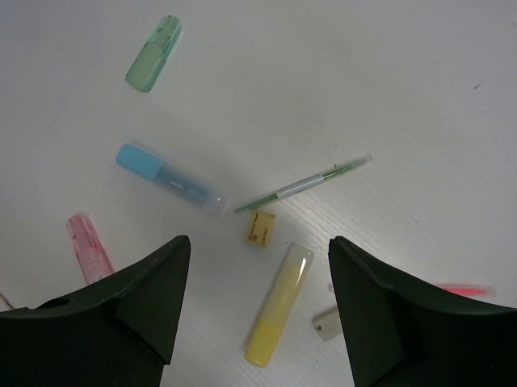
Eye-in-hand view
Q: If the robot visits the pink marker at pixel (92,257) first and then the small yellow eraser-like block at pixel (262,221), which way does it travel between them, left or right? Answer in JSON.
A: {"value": "right"}
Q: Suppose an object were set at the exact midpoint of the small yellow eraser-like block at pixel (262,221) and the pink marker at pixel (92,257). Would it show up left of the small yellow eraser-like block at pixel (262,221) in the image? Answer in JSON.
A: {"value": "yes"}
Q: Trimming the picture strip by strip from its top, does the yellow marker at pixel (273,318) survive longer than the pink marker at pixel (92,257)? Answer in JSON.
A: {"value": "yes"}
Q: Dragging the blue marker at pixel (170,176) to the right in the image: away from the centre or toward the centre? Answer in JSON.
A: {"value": "toward the centre"}
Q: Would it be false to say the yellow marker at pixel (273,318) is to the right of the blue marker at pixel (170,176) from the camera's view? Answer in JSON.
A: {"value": "no"}
